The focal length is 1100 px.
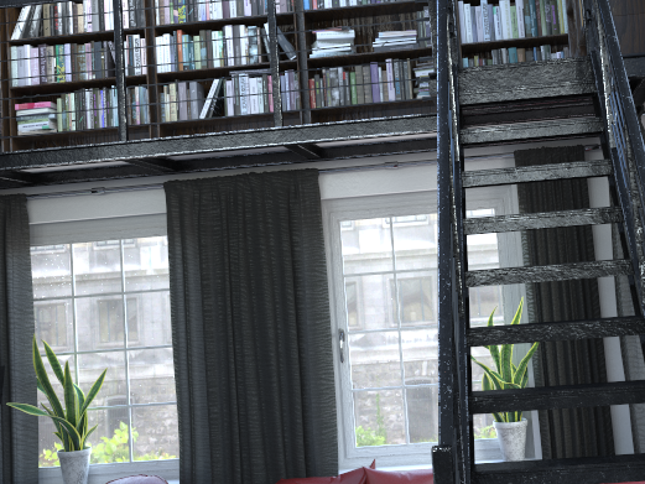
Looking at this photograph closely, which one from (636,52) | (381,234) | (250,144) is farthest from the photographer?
(381,234)

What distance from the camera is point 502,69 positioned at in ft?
14.2

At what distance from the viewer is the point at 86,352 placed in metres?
6.96

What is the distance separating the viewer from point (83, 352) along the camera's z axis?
274 inches

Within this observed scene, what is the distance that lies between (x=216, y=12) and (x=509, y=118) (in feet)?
6.54

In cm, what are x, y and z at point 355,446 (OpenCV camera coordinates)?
(20, 121, 665)

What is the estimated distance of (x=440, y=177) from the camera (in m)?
3.11

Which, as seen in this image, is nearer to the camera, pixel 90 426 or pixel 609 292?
pixel 609 292

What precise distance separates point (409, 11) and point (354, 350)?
6.77 ft

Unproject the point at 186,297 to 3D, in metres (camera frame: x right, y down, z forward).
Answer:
(-0.80, 0.32, 6.60)

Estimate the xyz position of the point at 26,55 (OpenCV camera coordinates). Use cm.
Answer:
(-176, -112, 665)

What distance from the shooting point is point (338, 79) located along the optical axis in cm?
633

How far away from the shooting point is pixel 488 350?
6.54m

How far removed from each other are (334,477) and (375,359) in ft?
2.81

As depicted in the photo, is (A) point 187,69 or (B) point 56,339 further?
(B) point 56,339

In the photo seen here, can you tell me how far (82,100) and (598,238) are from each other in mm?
3147

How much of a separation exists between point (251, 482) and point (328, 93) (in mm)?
2277

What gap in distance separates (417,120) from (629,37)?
1.47 m

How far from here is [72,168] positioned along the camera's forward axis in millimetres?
6769

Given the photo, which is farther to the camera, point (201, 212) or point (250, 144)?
point (201, 212)

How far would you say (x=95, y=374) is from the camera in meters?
6.96

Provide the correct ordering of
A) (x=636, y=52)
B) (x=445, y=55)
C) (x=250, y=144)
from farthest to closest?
(x=250, y=144) > (x=636, y=52) > (x=445, y=55)

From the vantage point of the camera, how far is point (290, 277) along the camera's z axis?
648 centimetres
